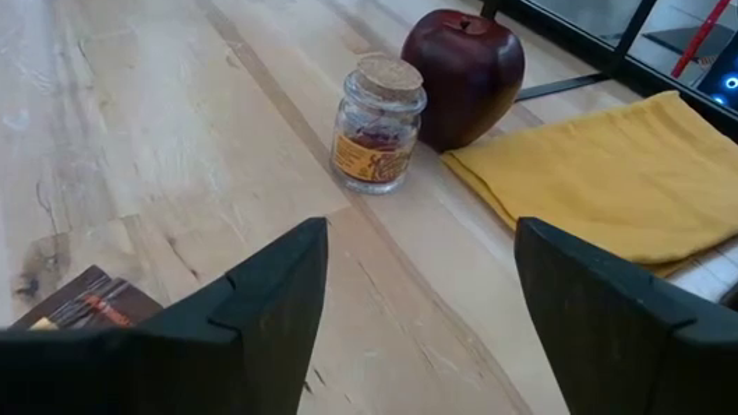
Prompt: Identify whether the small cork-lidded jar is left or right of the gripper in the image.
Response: left

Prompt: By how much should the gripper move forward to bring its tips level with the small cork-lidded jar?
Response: roughly 10 cm

